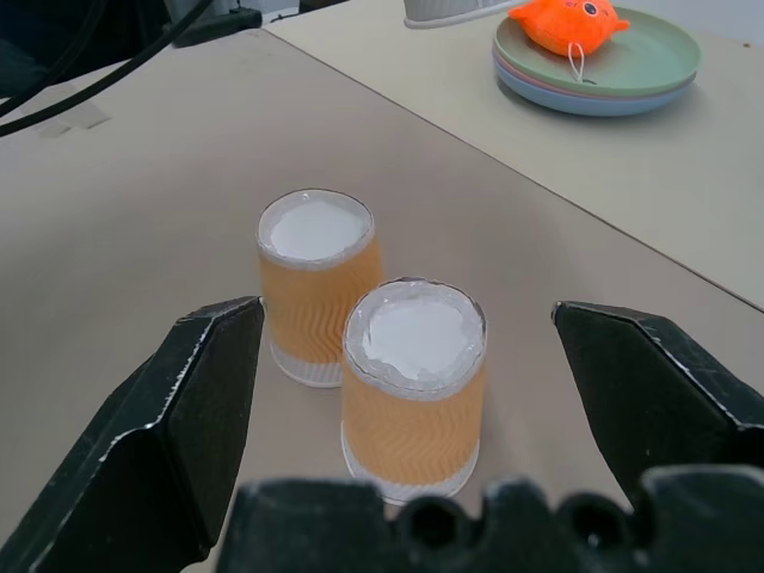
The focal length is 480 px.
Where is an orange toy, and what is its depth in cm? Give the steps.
Pixel: (565, 23)
Edge pixels: (524, 31), (621, 31)
Size in pixels = 621 − 524 = 97 px
Actual size ≈ 9.9 cm
Distance = focal length × actual size / size in pixels = 480 × 9.9 / 97 = 49.0 cm
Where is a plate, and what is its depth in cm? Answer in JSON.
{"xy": [604, 69], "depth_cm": 45.7}
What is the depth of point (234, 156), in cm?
40.0
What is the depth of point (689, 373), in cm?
6.5
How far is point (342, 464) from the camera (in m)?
0.223
